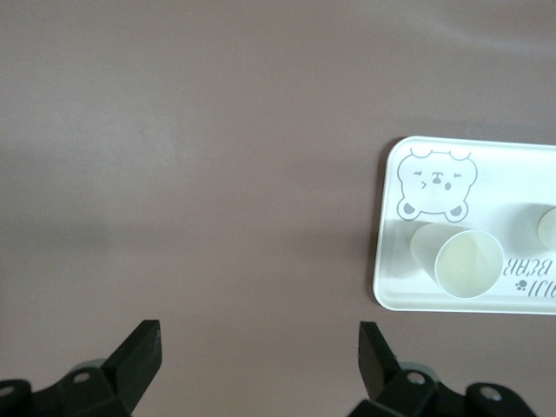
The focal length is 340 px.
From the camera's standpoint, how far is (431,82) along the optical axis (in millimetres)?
401

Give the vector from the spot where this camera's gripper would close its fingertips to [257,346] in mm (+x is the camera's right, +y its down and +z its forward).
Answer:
(-20, 115, 281)

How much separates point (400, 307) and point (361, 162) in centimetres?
19.5

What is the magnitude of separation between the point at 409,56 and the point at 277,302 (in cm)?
34.1

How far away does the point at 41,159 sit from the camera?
1.284ft

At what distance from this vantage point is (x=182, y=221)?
0.412 m

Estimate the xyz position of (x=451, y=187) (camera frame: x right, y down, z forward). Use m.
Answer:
(0.214, -0.032, 0.421)

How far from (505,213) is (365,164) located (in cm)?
19.7

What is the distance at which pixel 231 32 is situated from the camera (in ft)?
1.246

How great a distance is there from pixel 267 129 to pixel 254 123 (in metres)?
0.016

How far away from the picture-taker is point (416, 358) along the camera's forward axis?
1.513 feet

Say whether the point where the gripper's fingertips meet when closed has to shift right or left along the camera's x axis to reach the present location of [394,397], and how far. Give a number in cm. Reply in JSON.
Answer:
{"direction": "right", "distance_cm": 4.3}

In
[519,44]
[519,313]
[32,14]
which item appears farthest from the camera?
[519,313]

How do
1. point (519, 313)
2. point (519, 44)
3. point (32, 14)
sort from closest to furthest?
point (32, 14)
point (519, 44)
point (519, 313)

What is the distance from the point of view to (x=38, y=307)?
1.382 feet

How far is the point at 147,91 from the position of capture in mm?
385

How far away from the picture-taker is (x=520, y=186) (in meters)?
0.426

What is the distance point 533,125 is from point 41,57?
23.17 inches

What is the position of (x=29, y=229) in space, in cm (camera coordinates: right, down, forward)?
(-30.5, 2.1, 40.4)

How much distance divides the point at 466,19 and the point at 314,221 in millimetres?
297

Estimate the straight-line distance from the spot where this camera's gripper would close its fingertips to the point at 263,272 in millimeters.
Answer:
265

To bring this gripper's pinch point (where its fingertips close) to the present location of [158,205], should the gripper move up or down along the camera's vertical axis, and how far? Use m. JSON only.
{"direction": "up", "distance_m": 0.071}

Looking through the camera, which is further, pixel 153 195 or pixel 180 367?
pixel 180 367

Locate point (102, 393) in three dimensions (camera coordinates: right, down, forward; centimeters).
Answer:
(-5.2, 5.2, 9.6)

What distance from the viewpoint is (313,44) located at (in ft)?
1.269

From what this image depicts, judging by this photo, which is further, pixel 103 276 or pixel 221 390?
pixel 221 390

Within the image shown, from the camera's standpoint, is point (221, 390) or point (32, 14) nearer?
point (32, 14)
